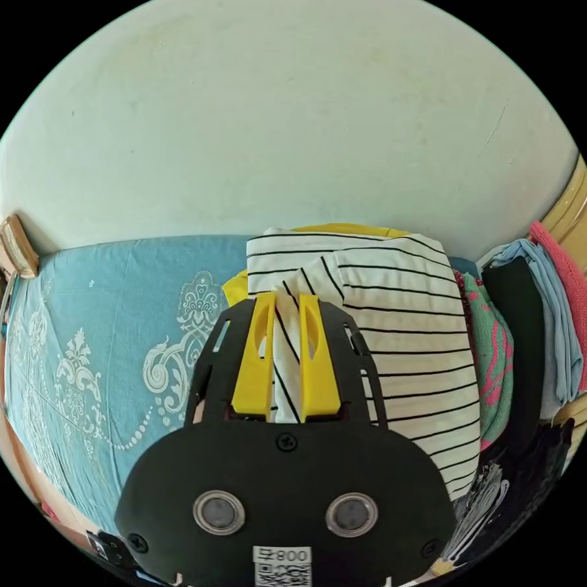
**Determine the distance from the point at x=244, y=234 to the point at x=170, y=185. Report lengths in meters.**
0.292 meters

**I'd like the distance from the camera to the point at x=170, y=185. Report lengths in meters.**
0.400 meters

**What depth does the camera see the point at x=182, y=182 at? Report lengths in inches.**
15.9 inches

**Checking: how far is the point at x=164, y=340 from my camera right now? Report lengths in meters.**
0.405 meters

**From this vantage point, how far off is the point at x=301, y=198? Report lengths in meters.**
0.494 meters

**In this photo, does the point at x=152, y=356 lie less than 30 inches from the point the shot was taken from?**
Yes

